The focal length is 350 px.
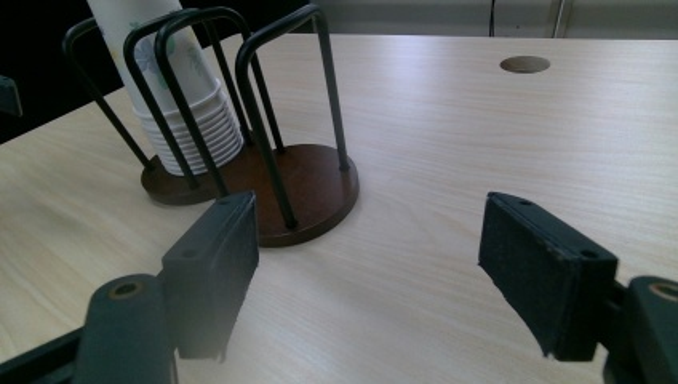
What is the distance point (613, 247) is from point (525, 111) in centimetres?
15.5

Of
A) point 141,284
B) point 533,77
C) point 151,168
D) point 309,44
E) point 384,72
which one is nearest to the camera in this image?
point 141,284

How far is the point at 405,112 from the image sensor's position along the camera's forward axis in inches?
13.15

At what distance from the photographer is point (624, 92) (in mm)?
299

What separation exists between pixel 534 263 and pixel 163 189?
27.6cm

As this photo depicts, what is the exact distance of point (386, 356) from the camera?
0.16 m

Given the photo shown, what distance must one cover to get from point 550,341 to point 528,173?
19.5 centimetres

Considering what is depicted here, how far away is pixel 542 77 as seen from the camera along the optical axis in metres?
0.34

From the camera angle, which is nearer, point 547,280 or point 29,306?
point 547,280

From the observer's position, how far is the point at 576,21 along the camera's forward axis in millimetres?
1168

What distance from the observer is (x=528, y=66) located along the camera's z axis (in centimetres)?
36.8

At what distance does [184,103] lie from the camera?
0.692 feet

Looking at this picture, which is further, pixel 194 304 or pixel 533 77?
pixel 533 77

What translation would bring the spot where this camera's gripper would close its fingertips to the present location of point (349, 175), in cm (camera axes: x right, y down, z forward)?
(-0.1, -1.8, 14.2)

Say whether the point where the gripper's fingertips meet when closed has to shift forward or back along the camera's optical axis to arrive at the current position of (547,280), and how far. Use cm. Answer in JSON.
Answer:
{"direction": "back", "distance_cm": 4.0}

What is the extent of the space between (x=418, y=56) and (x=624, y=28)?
113.7cm

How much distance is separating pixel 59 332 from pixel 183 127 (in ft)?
0.49

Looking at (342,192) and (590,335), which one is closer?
(590,335)

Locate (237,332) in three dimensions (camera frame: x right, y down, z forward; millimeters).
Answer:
(-54, 75, 184)

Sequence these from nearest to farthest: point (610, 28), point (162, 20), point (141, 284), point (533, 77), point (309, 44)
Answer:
1. point (141, 284)
2. point (162, 20)
3. point (533, 77)
4. point (309, 44)
5. point (610, 28)

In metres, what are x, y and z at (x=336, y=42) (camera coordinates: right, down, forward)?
(-0.003, -0.232, 0.540)

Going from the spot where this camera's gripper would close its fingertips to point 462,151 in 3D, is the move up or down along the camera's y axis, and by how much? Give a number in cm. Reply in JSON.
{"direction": "up", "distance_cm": 3.8}

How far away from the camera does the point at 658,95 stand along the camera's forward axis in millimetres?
286

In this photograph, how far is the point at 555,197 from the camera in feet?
0.72

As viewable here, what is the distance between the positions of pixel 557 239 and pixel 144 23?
0.26 meters

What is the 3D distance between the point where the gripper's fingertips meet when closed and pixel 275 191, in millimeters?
100

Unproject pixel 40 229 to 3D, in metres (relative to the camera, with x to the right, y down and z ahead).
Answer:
(-0.246, 0.032, 0.285)
